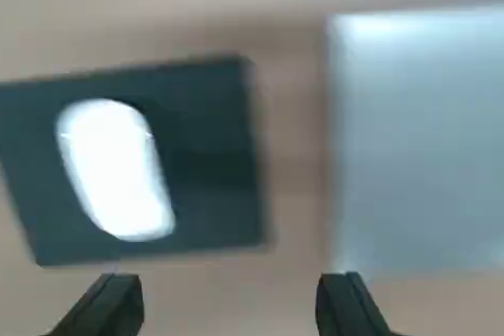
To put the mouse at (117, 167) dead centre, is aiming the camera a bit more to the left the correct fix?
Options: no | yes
yes
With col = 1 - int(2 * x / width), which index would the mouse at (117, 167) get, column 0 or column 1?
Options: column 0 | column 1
column 1
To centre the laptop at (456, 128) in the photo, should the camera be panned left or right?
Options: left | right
right
